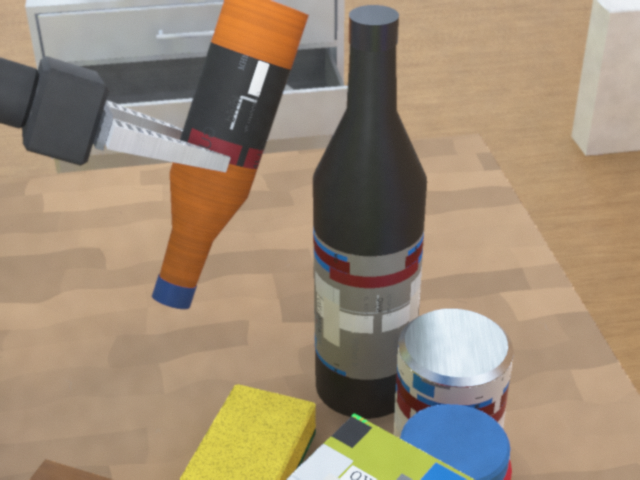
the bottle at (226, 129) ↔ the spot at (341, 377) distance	19.6 cm
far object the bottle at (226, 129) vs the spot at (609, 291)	the spot at (609, 291)
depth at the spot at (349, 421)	44.2 cm
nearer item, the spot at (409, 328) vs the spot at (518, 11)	the spot at (409, 328)
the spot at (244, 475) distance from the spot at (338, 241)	16.6 cm
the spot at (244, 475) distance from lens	65.4 cm
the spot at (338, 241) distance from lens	65.1 cm
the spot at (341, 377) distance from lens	72.0 cm
